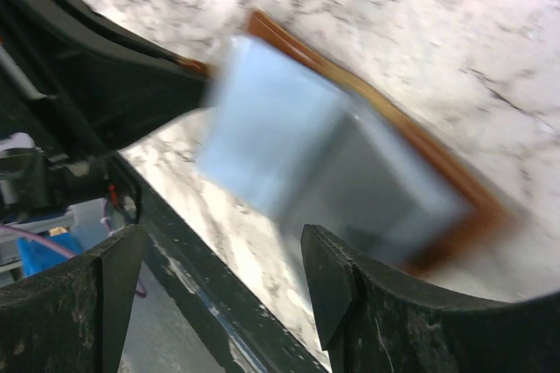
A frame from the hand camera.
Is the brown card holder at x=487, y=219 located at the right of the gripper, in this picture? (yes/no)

yes

